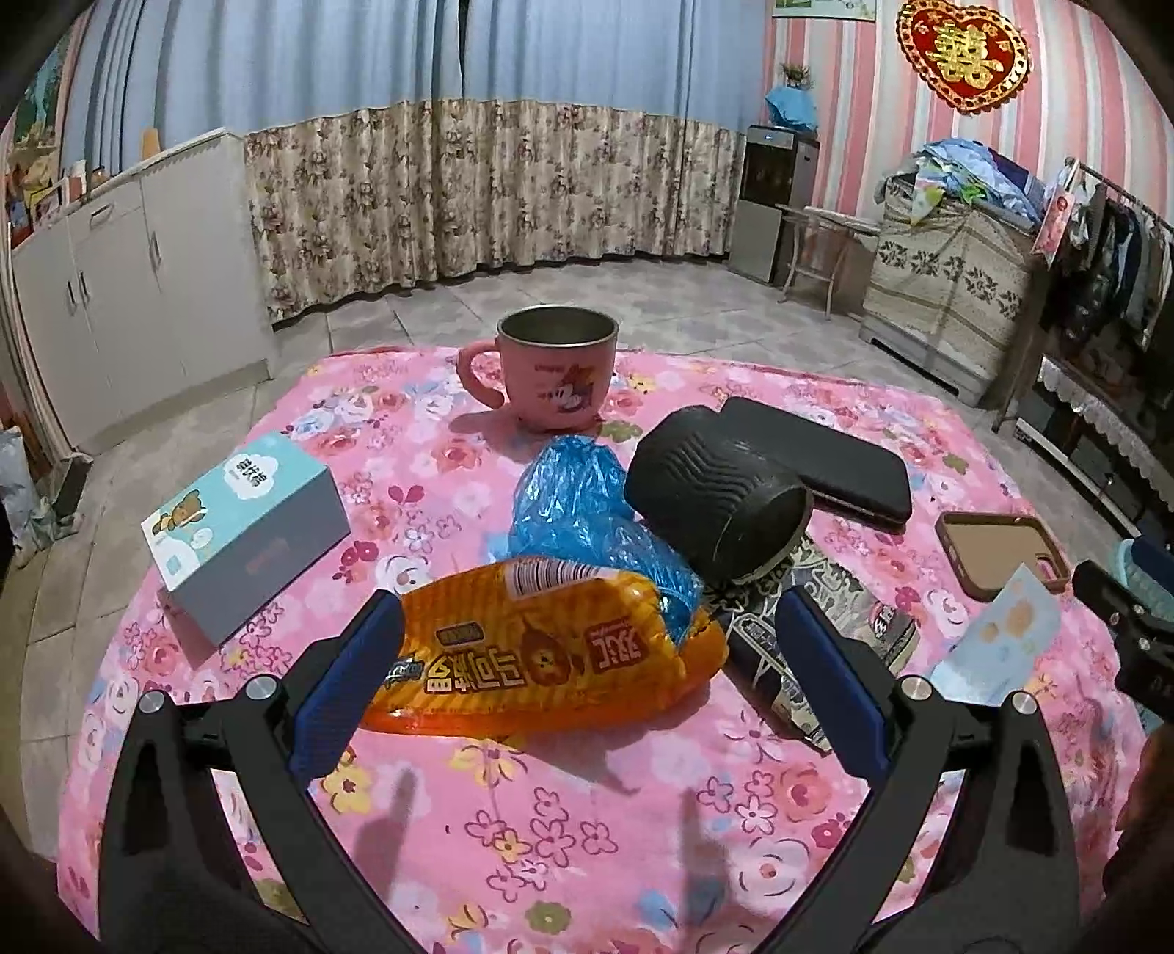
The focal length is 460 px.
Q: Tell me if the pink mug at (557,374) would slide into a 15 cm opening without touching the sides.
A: yes
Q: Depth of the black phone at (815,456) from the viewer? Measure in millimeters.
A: 285 mm
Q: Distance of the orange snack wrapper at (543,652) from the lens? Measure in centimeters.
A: 13.9 cm
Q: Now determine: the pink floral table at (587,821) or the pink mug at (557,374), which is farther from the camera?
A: the pink mug
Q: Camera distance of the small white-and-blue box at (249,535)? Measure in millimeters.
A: 167 mm
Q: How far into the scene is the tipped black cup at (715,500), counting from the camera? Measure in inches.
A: 7.4 in
